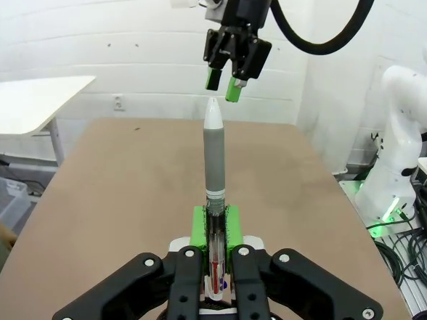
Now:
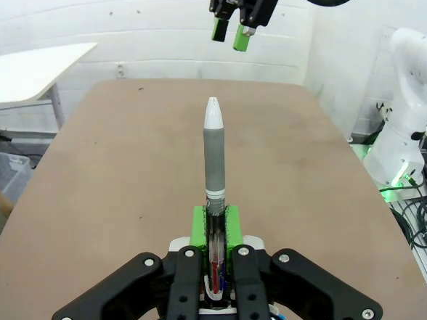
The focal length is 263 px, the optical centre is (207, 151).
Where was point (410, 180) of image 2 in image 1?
[401, 214]
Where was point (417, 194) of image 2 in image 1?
[409, 227]
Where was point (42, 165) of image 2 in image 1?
[42, 204]
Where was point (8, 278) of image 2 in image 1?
[11, 311]
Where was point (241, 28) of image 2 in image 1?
[233, 80]
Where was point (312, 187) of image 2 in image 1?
[301, 230]
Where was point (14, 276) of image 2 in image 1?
[17, 310]
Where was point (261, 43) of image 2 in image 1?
hidden
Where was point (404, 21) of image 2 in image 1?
[398, 50]
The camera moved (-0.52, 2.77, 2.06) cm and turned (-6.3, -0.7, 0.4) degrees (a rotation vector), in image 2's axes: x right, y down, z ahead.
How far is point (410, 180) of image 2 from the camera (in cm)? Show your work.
In image 1: (401, 214)
Lens distortion: too large to triangulate
Depth by eye ≈ 52.7 cm
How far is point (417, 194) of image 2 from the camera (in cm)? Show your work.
In image 1: (409, 227)
Lens distortion: too large to triangulate
Depth by eye ≈ 54.1 cm
